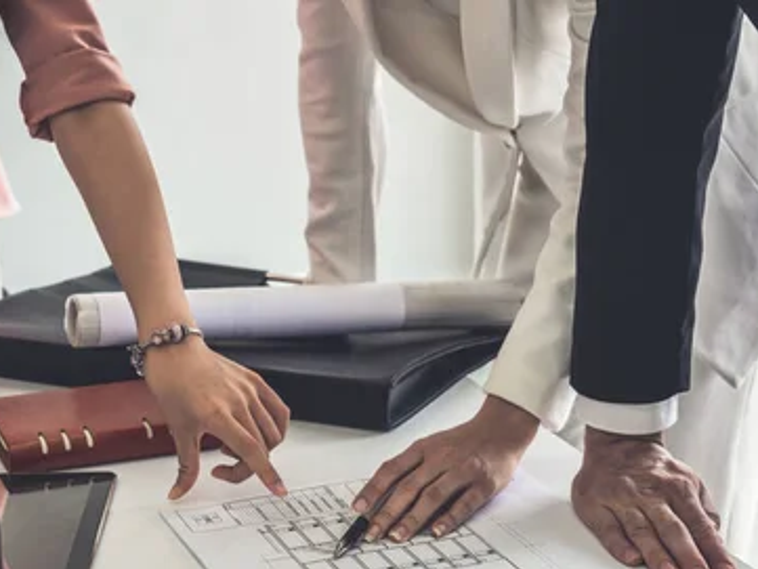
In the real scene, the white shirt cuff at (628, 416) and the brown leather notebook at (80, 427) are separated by 37 centimeters, point to point.
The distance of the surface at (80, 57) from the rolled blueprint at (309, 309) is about 24 centimeters.
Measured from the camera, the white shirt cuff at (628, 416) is 147 centimeters away.
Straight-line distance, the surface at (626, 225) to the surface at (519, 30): 31 centimeters.
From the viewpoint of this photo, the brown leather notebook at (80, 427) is 157 centimeters away.
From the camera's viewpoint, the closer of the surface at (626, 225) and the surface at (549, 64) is the surface at (626, 225).
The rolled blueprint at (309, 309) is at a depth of 168 centimeters.
